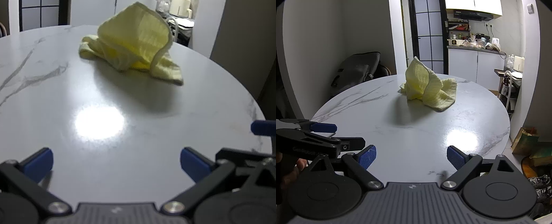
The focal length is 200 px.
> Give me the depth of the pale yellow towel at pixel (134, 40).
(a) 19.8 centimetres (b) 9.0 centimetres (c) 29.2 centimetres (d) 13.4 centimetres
c
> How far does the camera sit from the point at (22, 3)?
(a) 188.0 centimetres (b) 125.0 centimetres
a
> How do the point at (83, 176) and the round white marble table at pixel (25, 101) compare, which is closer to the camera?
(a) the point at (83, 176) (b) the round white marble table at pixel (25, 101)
a
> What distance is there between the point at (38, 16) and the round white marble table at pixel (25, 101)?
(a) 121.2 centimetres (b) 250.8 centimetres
b
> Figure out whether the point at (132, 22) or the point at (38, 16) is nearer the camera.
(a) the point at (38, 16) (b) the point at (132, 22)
b
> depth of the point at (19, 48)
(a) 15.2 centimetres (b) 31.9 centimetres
b
